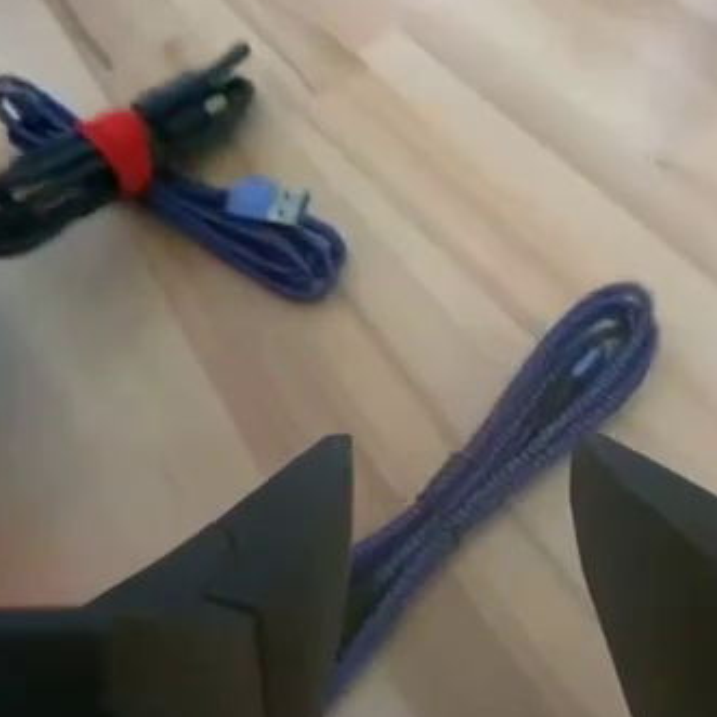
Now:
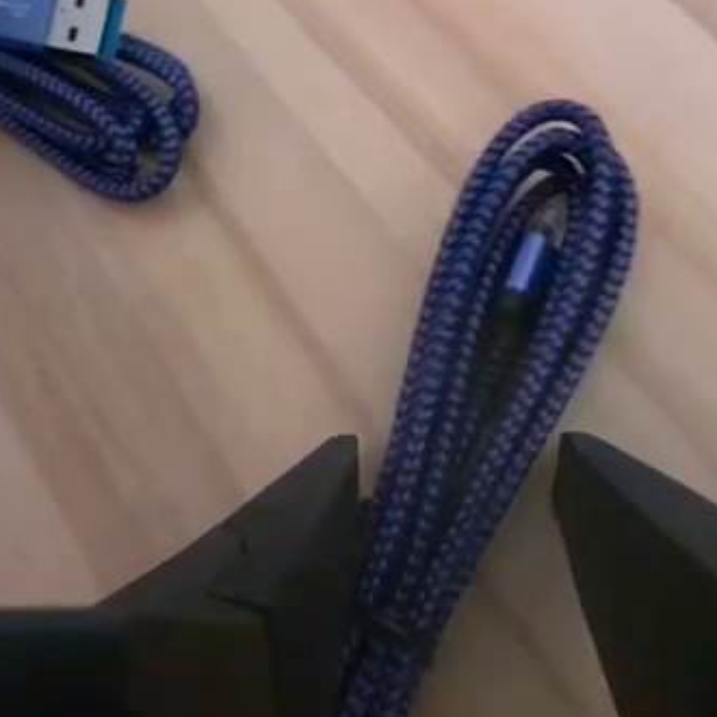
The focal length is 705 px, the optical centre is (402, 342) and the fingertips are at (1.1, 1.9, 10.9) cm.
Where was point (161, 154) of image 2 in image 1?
[325, 278]
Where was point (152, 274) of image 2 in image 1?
[316, 341]
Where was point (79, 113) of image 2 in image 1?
[277, 253]
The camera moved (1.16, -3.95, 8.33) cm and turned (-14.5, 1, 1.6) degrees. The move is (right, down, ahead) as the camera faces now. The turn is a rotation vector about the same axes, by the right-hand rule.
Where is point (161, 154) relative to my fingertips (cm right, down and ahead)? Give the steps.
Same point in image 1: (325, 278)
Lens distortion: small
With the camera's turn undone = (325, 278) rotated by (14.5, -1, -1.6) degrees = (303, 92)
Shift in x = 303 - 161 = 142 px
Pixels from centre = 303 - 402 = -99 px
Depth = (focal length × move right - pixels from centre × move ahead) / shift = (705 × 1.16 - (-99) × 8.33) / 142 = (817.8 - (-824.67)) / 142 = 1642.47 / 142 = 11.6 cm
Right of the camera = (x - centre x) × depth / focal length = (161 - 402) × 11.6 / 705 = -4.0 cm
Down from the camera = (y - centre y) × depth / focal length = (154 - 342) × 11.6 / 705 = -3.1 cm
From the fingertips = (right, down, depth) - fingertips = (-4.0, -3.1, 11.6) - (1.1, 1.9, 10.9) = (-5.1, -5.0, 0.7) cm
If I closed now, would that point be between the fingertips? no
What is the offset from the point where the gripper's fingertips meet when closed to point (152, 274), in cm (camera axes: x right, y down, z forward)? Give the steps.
Same point in image 1: (316, 341)
Lens distortion: small
With the camera's turn undone = (316, 341) rotated by (14.5, -1, -1.6) degrees = (298, 161)
Shift in x = 298 - 152 = 146 px
Pixels from centre = 298 - 402 = -104 px
Depth = (focal length × move right - pixels from centre × move ahead) / shift = (705 × 1.16 - (-104) × 8.33) / 146 = (817.8 - (-866.32)) / 146 = 1684.12 / 146 = 11.5 cm
Right of the camera = (x - centre x) × depth / focal length = (152 - 402) × 11.5 / 705 = -4.1 cm
Down from the camera = (y - centre y) × depth / focal length = (274 - 342) × 11.5 / 705 = -1.1 cm
From the fingertips = (right, down, depth) - fingertips = (-4.1, -1.1, 11.5) - (1.1, 1.9, 10.9) = (-5.2, -3.0, 0.6) cm
If I closed now, would that point be between the fingertips? no
